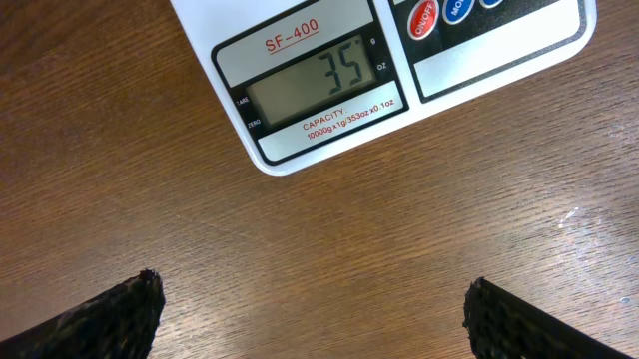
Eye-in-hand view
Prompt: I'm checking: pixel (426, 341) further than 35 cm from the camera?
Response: No

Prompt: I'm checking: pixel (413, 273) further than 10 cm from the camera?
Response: Yes

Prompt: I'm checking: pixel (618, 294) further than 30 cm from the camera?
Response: No

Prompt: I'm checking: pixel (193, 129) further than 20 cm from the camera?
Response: No

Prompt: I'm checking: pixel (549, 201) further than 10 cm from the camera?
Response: Yes

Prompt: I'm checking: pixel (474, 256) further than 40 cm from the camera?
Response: No

